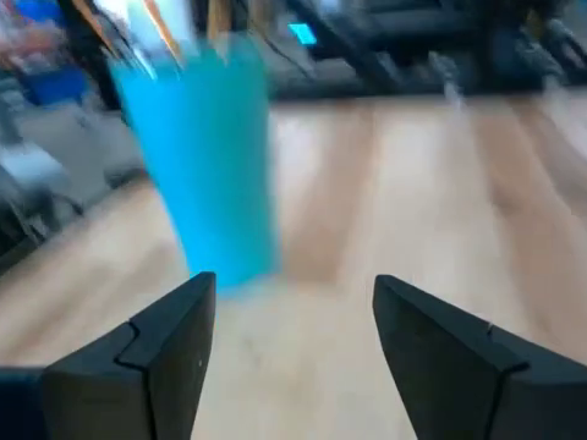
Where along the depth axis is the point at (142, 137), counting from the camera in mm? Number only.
185

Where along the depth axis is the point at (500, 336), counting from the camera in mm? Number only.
73

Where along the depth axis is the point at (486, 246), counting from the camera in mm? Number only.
243

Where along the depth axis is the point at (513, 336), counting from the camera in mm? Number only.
73

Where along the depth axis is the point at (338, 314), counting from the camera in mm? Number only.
205

